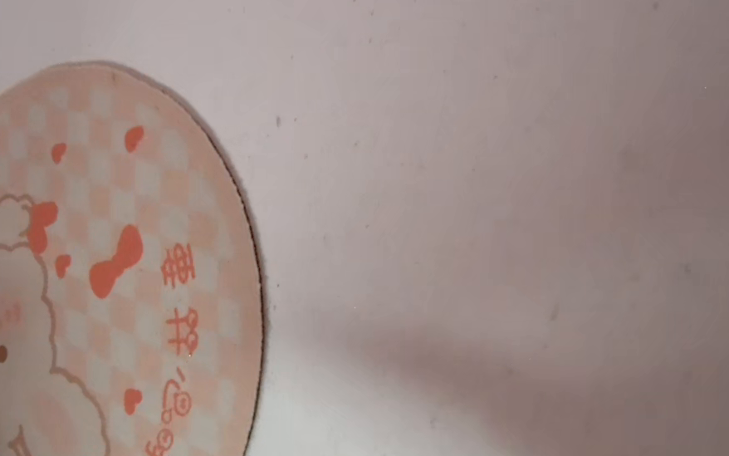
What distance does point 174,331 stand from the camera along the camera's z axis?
0.16 meters

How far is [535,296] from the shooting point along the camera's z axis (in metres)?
0.14

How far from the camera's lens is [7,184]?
0.20 meters

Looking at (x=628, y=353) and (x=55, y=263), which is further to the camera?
(x=55, y=263)

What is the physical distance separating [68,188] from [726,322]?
0.19 metres

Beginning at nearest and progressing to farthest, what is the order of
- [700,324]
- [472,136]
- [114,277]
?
[700,324] < [472,136] < [114,277]

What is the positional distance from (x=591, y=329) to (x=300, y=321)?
0.222ft

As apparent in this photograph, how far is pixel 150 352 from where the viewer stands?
163 mm

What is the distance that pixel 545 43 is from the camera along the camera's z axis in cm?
14.7

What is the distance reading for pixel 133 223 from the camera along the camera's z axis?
6.82 inches

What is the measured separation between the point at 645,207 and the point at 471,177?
3.5cm

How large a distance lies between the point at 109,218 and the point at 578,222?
0.14 meters

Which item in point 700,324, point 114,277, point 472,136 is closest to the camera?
point 700,324

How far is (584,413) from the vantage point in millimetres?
128

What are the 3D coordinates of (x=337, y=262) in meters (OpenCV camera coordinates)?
(-0.008, 0.009, 0.151)

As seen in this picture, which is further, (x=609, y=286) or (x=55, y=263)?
(x=55, y=263)

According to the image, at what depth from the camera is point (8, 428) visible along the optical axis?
17.5 centimetres

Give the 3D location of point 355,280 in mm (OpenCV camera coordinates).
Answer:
(-3, 13, 148)

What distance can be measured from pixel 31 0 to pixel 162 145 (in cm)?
9.3

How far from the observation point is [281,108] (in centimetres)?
16.5

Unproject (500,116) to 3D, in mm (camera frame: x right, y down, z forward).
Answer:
(30, -23, 146)

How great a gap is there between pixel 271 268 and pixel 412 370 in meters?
0.05
